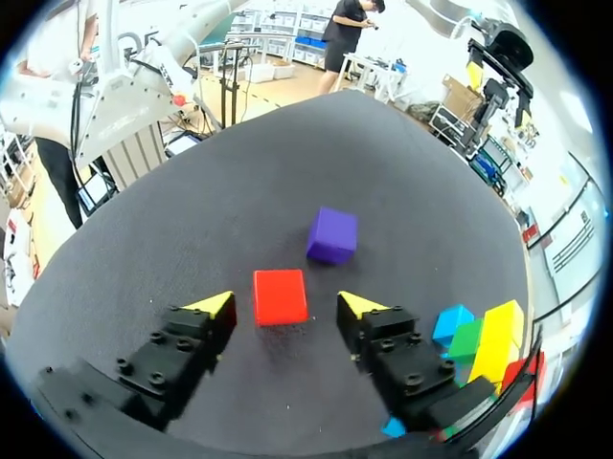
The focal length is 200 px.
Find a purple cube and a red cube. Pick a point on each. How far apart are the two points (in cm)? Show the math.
Purple cube: pixel (332, 239), depth ≈ 13.5 cm
Red cube: pixel (280, 296), depth ≈ 10.8 cm
Difference across the image ≈ 4.6 cm
Depth difference = 13.5 − 10.8 = 2.7 cm
Distance = √(difference across the image² + depth difference²) = √(4.6² + 2.7²) = 5.3 cm
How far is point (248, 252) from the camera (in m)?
0.150
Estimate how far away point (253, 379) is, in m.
0.100
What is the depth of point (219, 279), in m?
0.134
